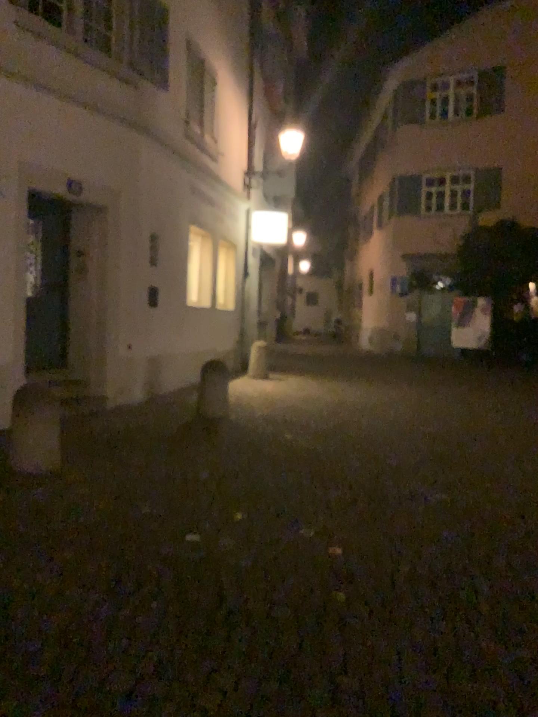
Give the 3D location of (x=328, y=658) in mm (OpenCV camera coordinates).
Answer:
(251, 1287, 2543)

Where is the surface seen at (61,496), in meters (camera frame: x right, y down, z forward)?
(-1.43, 1.01, 4.22)

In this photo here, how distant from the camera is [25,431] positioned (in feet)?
15.6

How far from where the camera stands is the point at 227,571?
328 cm

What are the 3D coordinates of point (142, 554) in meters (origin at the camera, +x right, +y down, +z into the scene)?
(-0.70, 1.15, 3.42)

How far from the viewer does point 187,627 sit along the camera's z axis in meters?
2.73

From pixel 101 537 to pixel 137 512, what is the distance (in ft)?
1.48

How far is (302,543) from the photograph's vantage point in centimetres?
371

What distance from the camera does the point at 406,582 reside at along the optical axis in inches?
129

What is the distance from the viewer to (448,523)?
420 centimetres

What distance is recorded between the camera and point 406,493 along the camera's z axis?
190 inches

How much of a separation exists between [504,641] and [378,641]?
591mm

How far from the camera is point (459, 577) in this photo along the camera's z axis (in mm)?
3383

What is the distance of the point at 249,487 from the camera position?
4.71 metres
